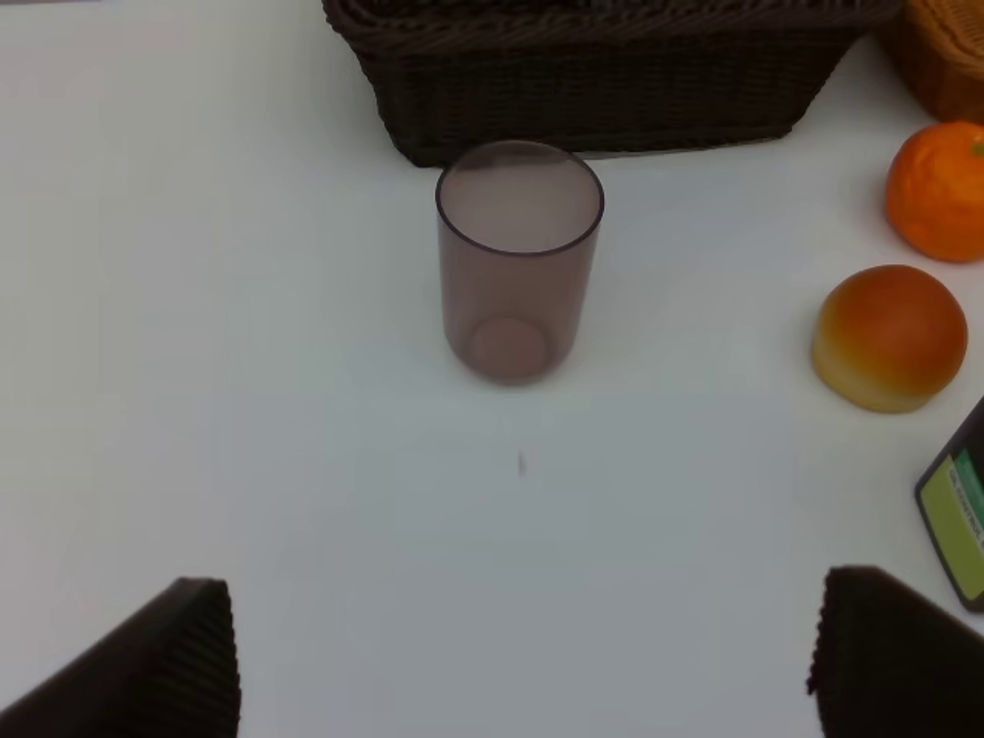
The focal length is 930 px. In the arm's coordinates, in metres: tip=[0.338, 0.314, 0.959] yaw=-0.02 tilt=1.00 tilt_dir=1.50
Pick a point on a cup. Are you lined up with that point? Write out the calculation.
Cup: pixel (518, 259)
Where the gripper would land if lowered vertically: below the image
Gap right in the image ≈ 0.017 m
Gap up in the image ≈ 0.189 m
Image right, in the arm's axes = (cos(yaw), sin(yaw)) = (cos(-0.02), sin(-0.02)) = (1.000, -0.020)
Image up, in the arm's axes = (-sin(yaw), cos(yaw)) = (0.020, 1.000)
Move = gap right × image right + gap up × image up = 0.017 × (1.000, -0.020) + 0.189 × (0.020, 1.000) = (0.021, 0.189) m
Target = tip + move = (0.338, 0.314) + (0.021, 0.189) = (0.359, 0.503) m
Length of the move = √(0.021² + 0.189²) = 0.190 m
Lined up (within 0.02 m)? 0.190 ≥ 0.02, so no
